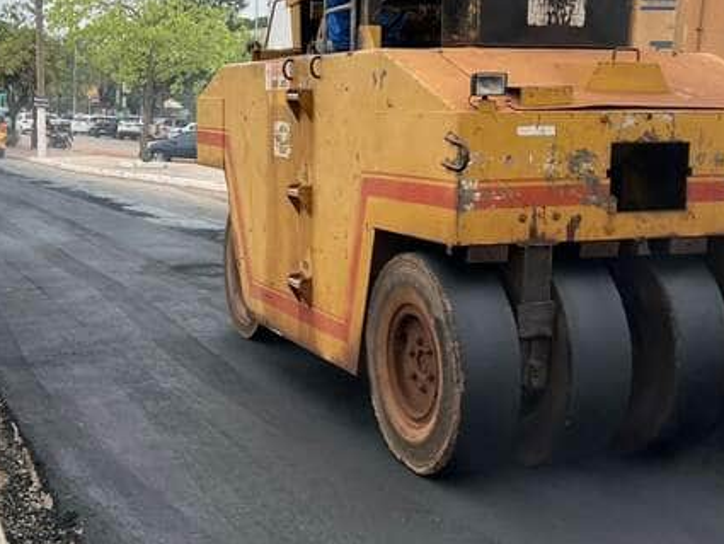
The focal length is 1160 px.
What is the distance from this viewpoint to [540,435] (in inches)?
209

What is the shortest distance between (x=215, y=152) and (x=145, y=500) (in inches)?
145

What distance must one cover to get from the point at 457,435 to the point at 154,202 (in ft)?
52.8

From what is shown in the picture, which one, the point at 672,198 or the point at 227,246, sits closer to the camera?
the point at 672,198

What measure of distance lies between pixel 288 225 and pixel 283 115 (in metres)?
0.62

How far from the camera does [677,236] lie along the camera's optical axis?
5223 mm

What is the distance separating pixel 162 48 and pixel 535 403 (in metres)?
44.5

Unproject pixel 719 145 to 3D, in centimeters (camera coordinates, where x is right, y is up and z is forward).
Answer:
(157, 55, 522)

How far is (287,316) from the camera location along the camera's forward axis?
6.81 m

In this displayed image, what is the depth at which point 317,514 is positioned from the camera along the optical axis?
4815 mm

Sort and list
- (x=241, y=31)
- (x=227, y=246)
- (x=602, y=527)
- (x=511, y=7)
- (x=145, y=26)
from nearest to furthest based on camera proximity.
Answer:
(x=602, y=527) < (x=511, y=7) < (x=227, y=246) < (x=145, y=26) < (x=241, y=31)

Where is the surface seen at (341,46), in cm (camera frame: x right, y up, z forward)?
(-11, 119, 624)

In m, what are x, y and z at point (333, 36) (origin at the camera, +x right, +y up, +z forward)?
(-0.16, 1.25, 6.30)

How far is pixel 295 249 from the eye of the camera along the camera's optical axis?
6.56m

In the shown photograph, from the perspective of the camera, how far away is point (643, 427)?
5457 millimetres

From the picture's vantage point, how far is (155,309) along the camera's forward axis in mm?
9385

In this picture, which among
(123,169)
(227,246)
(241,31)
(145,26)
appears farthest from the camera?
(241,31)

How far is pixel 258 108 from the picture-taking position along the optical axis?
23.1 feet

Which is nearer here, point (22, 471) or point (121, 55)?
point (22, 471)

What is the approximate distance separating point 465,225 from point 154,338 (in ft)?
13.4

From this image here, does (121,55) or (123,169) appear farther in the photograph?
(121,55)

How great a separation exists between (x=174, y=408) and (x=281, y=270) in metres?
1.04

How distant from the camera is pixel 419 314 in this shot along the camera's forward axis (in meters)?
5.25
